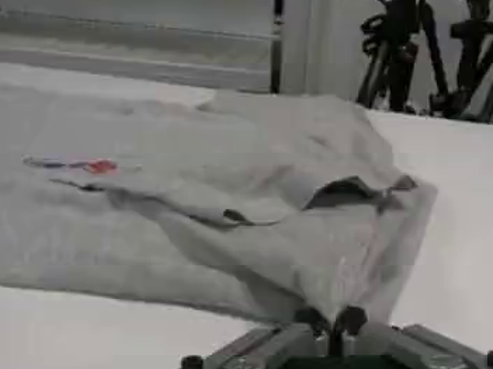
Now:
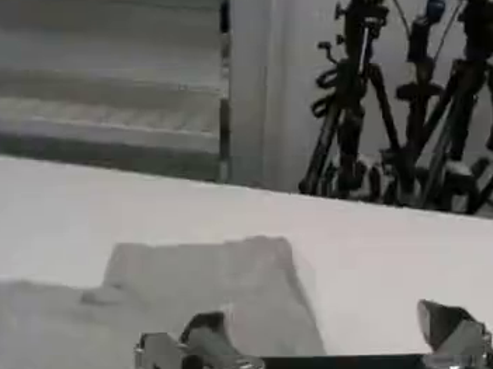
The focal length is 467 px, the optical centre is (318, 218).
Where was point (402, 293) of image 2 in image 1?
out of view
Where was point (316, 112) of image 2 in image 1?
[367, 50]
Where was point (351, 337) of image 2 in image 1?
[455, 216]
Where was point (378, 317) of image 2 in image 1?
[479, 203]
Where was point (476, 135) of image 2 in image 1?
out of view
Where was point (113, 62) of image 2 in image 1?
[153, 8]
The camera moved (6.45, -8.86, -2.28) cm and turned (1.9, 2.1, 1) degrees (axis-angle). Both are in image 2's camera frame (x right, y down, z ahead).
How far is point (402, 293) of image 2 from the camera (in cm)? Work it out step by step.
In image 1: out of view, so can't triangulate
Estimated depth ≈ 43.9 cm
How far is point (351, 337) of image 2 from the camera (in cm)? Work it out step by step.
In image 1: (455, 216)
Lens distortion: small
Without the rotation = (455, 216) rotated by (-1.9, -2.1, -1) degrees = (437, 229)
Parallax in y = 229 - 337 = -108 px
Pixels from centre = 229 - 218 = 11 px
Depth = (focal length × move down - pixels from centre × move ahead) / parallax = (467 × (-8.86) - 11 × (-2.28)) / (-108) = (-4137.62 - (-25.08)) / (-108) = -4112.54 / (-108) = 38.1 cm
